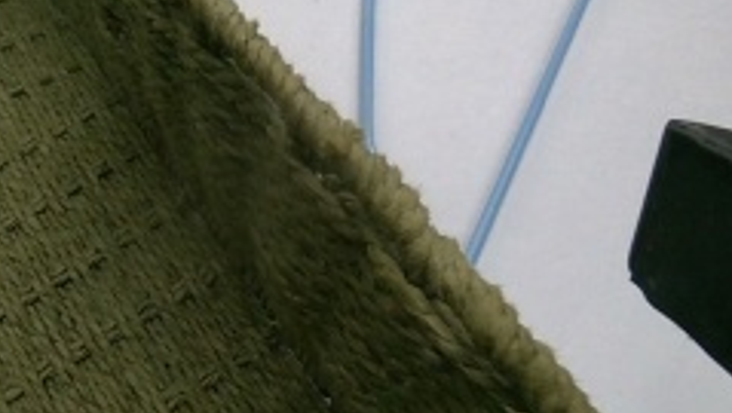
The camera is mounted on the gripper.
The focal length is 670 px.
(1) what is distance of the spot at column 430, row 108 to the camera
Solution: ~26.0 cm
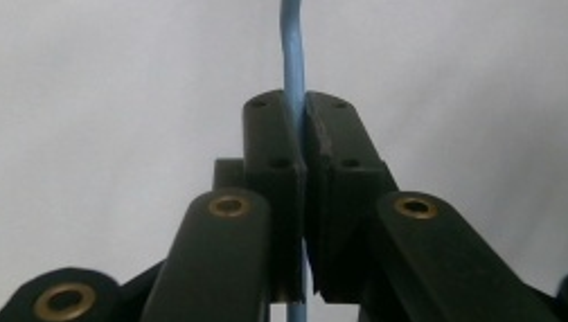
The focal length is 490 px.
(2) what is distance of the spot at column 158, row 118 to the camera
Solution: ~26.8 cm
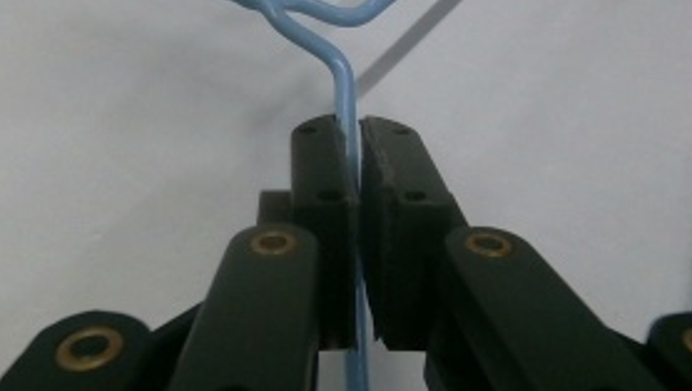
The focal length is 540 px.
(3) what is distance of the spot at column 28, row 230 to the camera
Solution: ~11.9 cm
